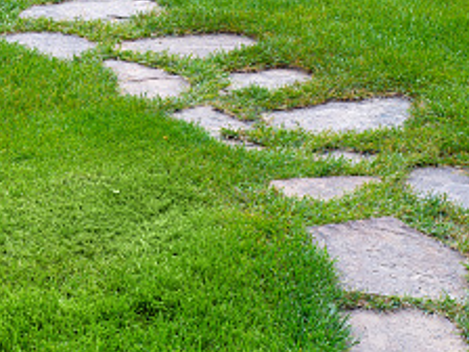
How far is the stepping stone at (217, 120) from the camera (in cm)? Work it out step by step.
Edges: (173, 114), (251, 128)
Real span ~ 28.5 cm
Span in the image = sqrt((251 - 173)**2 + (128 - 114)**2) = 79 px
Focal length ~ 920 px
Distance = focal length * real span / span in the image = 920 * 28.5 / 79 = 331.9 cm
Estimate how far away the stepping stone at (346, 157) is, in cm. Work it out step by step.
Edges: (319, 153), (371, 161)
Real span ~ 17.6 cm
Span in the image = sqrt((371 - 319)**2 + (161 - 153)**2) = 53 px
Distance = focal length * real span / span in the image = 920 * 17.6 / 53 = 305.5 cm
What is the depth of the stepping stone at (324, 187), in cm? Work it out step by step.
Edges: (271, 185), (378, 181)
Real span ~ 33.7 cm
Span in the image = sqrt((378 - 271)**2 + (185 - 181)**2) = 107 px
Distance = focal length * real span / span in the image = 920 * 33.7 / 107 = 289.8 cm
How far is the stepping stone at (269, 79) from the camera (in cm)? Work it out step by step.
Edges: (228, 79), (311, 78)
Real span ~ 32.7 cm
Span in the image = sqrt((311 - 228)**2 + (79 - 78)**2) = 83 px
Distance = focal length * real span / span in the image = 920 * 32.7 / 83 = 362.5 cm
